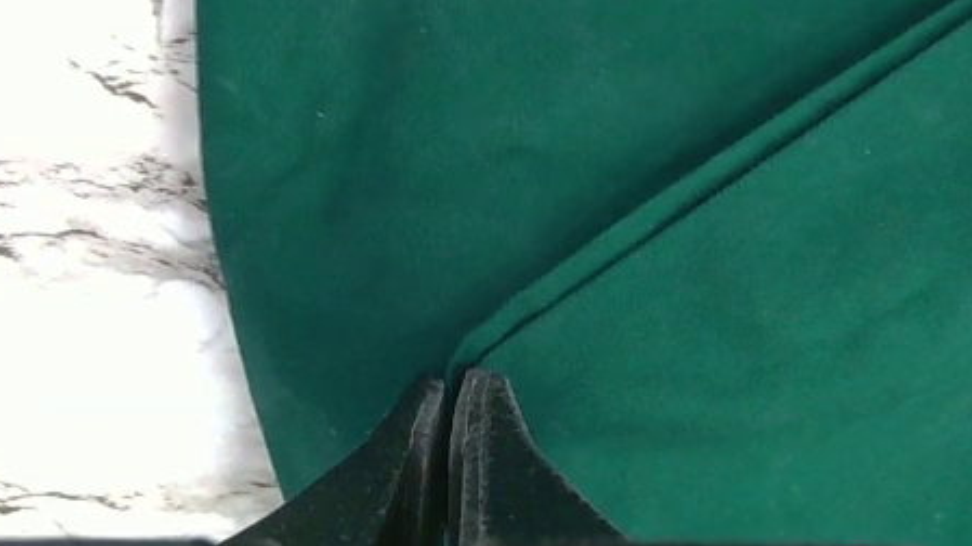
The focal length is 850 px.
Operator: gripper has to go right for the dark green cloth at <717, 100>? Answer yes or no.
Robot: yes
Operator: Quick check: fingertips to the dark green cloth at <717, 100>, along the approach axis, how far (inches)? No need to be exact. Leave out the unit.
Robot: 3
